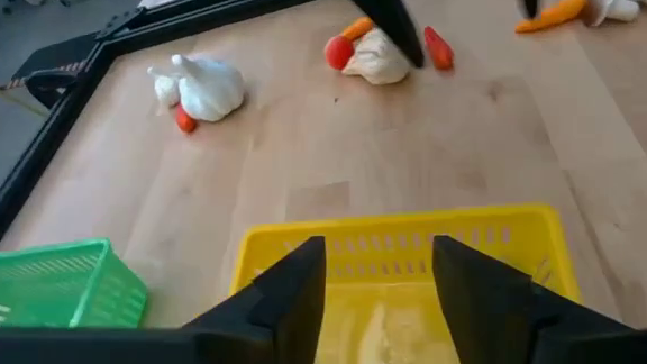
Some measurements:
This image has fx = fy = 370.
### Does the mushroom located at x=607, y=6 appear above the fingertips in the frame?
yes

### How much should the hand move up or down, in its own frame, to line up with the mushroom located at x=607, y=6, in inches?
up: 3.9

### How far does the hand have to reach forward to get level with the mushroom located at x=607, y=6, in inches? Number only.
8.6

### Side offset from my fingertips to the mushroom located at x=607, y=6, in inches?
right: 7.6

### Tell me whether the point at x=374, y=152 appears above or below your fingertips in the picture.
above

